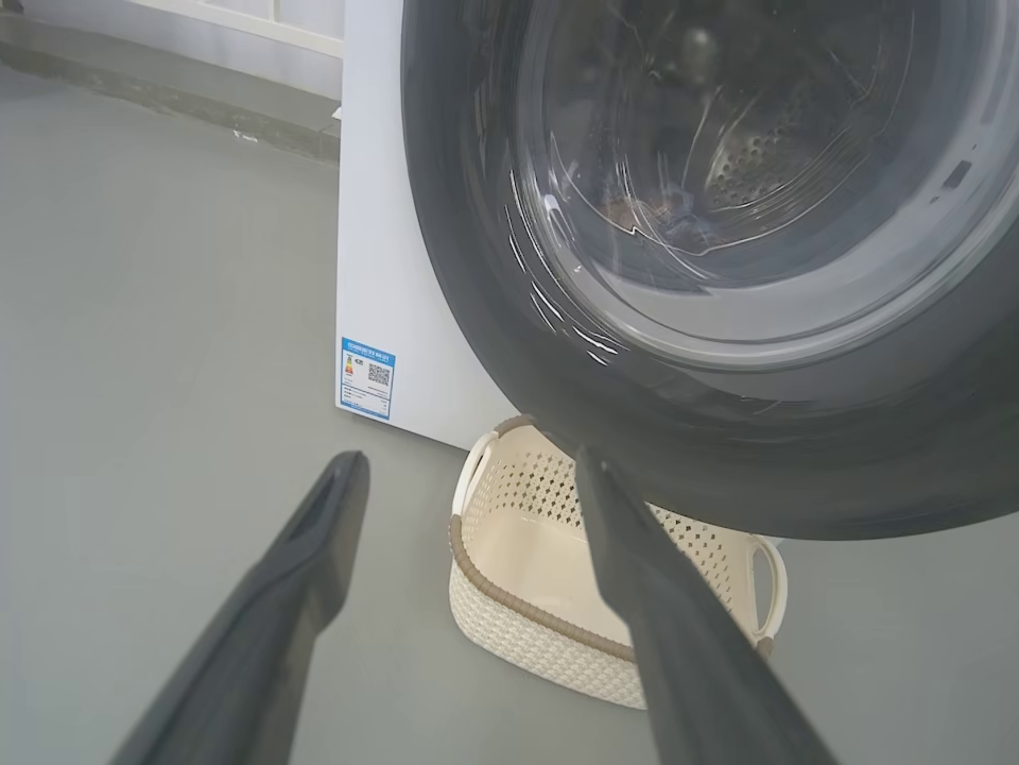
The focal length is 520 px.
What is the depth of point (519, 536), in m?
0.598
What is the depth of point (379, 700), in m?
0.436
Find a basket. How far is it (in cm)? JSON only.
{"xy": [532, 612], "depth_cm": 38.6}
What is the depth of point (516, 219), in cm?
42.4
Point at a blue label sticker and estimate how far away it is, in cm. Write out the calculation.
Pixel: (366, 364)
Opposite edges: (338, 375), (392, 381)
Apparent span = √((392 − 338)² + (381 − 375)²) = 54 px
Physical span ≈ 6.7 cm
Distance from the camera = focal length × physical span / apparent span = 520 × 6.7 / 54 = 64.5 cm
